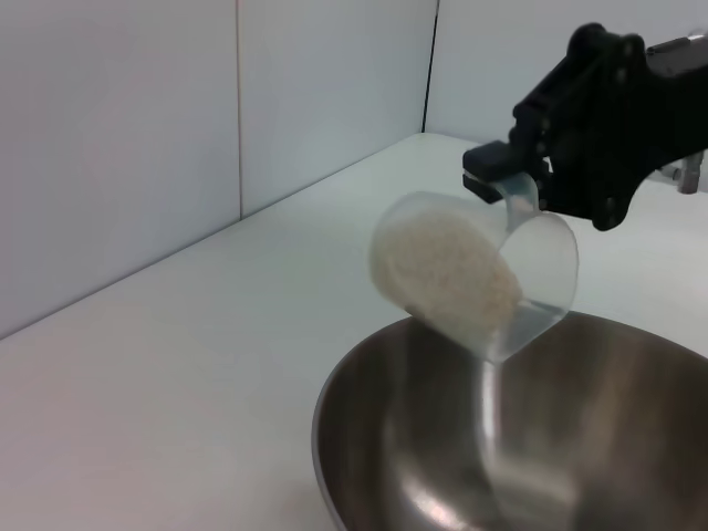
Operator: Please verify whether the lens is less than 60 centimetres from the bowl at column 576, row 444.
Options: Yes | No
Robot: Yes
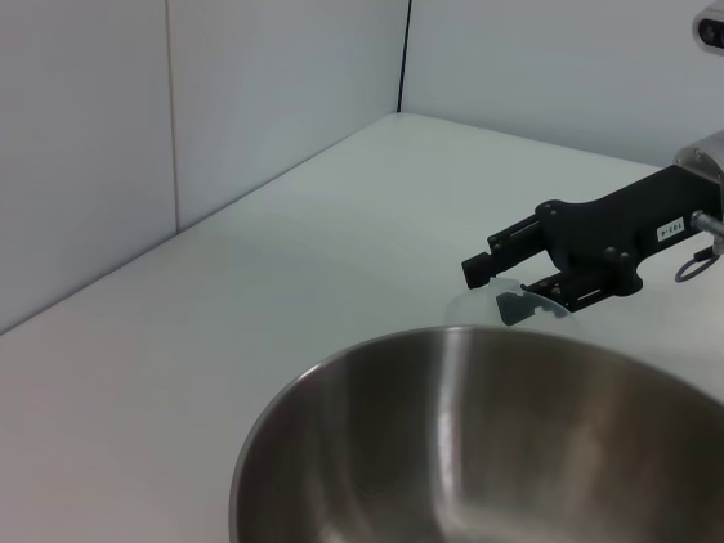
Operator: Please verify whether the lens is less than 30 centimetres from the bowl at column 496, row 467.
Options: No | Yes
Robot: No
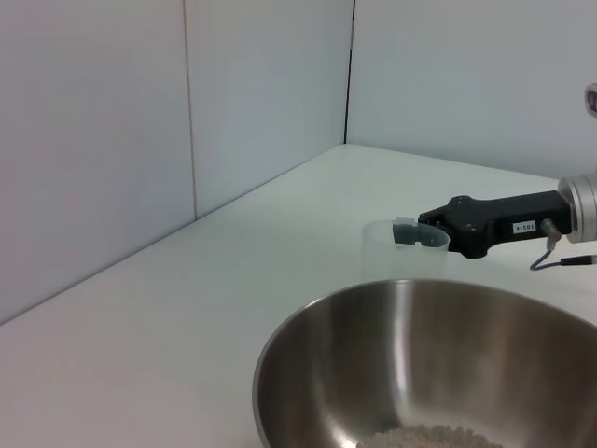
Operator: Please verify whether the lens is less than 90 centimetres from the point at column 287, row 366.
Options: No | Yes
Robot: Yes
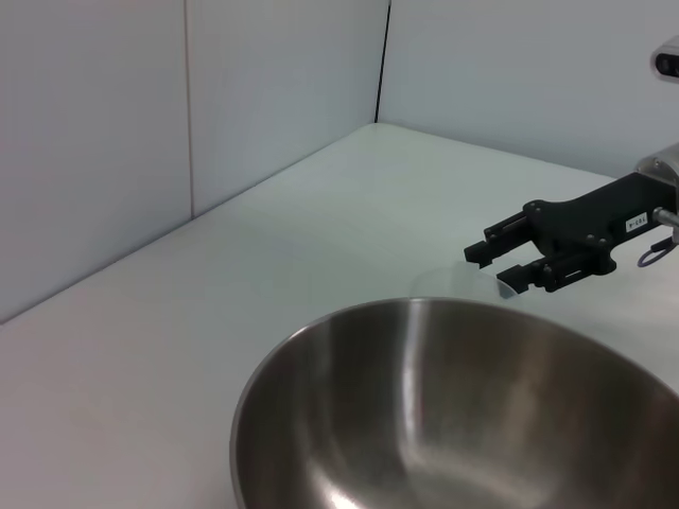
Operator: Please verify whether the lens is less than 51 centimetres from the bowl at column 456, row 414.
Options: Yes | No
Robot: Yes
